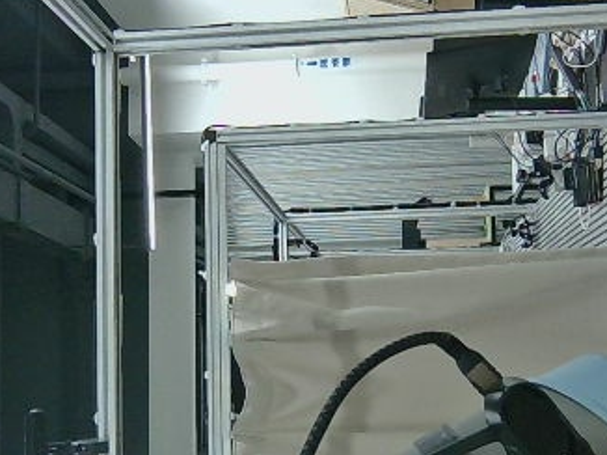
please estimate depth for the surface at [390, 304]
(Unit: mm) 1915 mm
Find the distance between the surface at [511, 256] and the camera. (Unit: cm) 190 cm
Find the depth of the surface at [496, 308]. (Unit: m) 1.88 m
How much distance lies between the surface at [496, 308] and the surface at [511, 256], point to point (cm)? 12 cm
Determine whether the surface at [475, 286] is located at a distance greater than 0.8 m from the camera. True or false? True
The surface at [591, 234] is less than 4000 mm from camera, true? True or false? True
